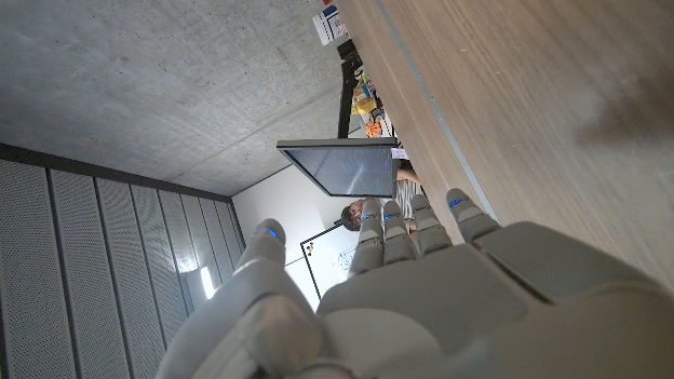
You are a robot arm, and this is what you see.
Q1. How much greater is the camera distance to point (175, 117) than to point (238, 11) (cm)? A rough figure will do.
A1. 35cm

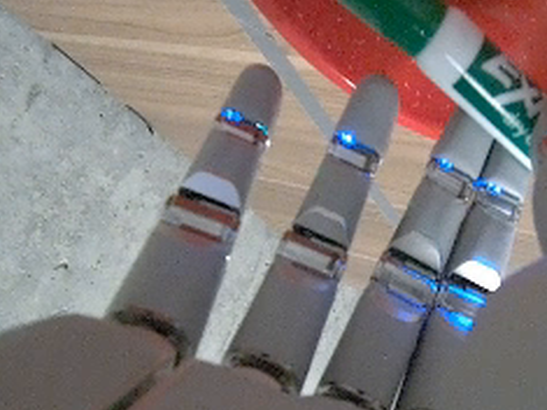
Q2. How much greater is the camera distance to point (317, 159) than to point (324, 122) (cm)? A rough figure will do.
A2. 6cm

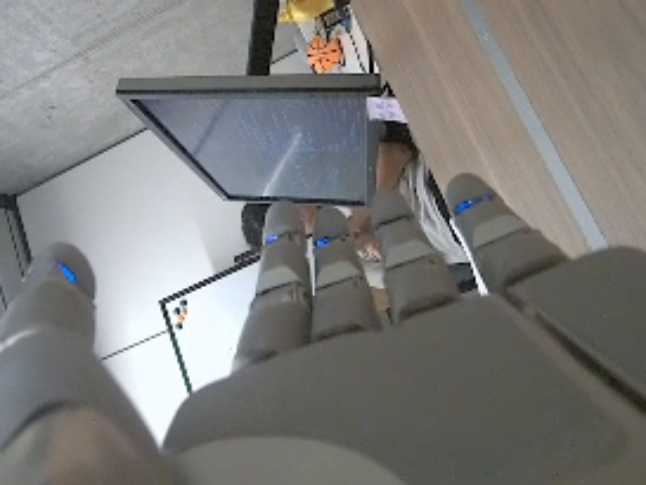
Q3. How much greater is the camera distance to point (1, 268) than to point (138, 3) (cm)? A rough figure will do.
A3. 57cm

